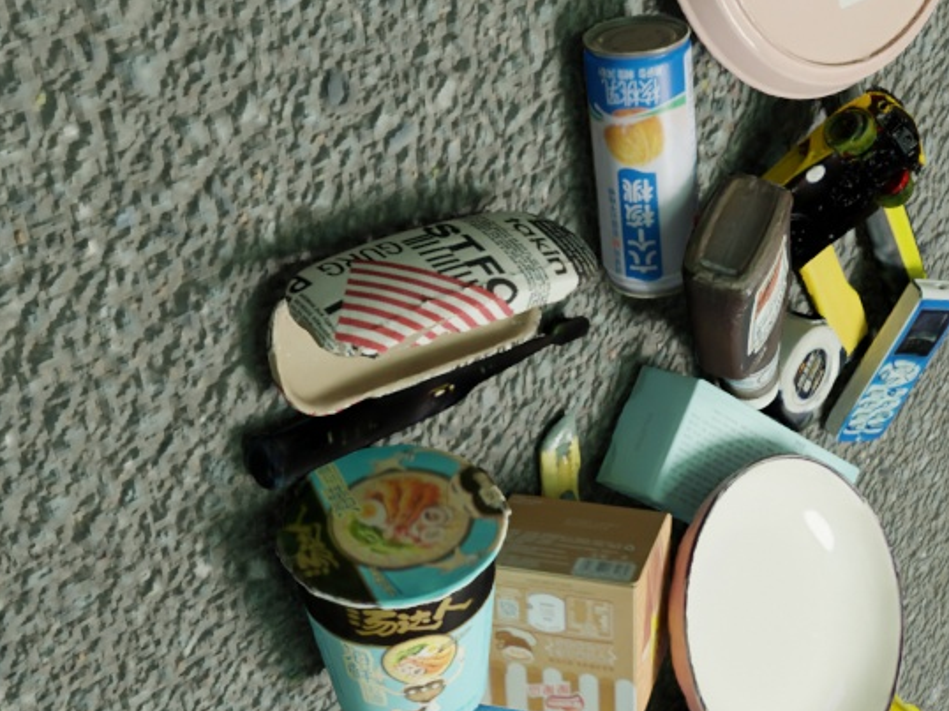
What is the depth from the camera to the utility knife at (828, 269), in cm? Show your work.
Edge pixels: (804, 137), (850, 356)
Physical size across the view ~ 13.9 cm
Size in pixels = sqrt((850 - 804)**2 + (356 - 137)**2) = 224 px
Focal length ~ 1620 px
Distance = focal length * physical size / size in pixels = 1620 * 13.9 / 224 = 100.5 cm
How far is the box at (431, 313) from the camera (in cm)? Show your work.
Edge pixels: (270, 365), (589, 249)
Physical size across the view ~ 16.0 cm
Size in pixels = sqrt((589 - 270)**2 + (365 - 249)**2) = 339 px
Distance = focal length * physical size / size in pixels = 1620 * 16.0 / 339 = 76.5 cm
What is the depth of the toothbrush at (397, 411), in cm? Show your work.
Edge pixels: (249, 470), (577, 316)
Physical size across the view ~ 18.0 cm
Size in pixels = sqrt((577 - 249)**2 + (470 - 316)**2) = 362 px
Distance = focal length * physical size / size in pixels = 1620 * 18.0 / 362 = 80.6 cm
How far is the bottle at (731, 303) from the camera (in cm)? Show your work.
Edge pixels: (745, 173), (736, 397)
Physical size across the view ~ 12.3 cm
Size in pixels = sqrt((745 - 736)**2 + (397 - 173)**2) = 224 px
Distance = focal length * physical size / size in pixels = 1620 * 12.3 / 224 = 89.0 cm
